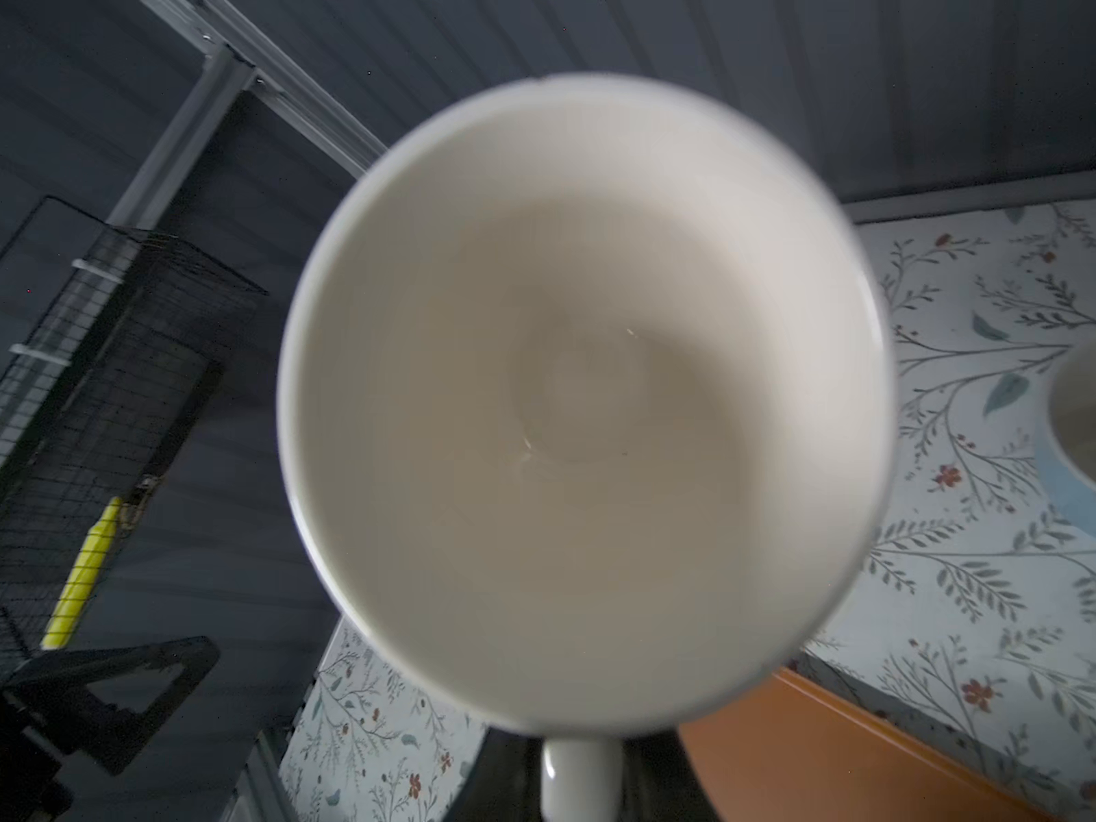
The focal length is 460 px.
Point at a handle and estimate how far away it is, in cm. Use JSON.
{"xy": [582, 763], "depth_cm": 6.4}
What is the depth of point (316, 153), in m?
0.612
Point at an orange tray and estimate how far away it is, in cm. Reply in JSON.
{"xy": [792, 755], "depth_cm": 28.3}
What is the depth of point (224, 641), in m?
0.600
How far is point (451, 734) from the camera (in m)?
0.447
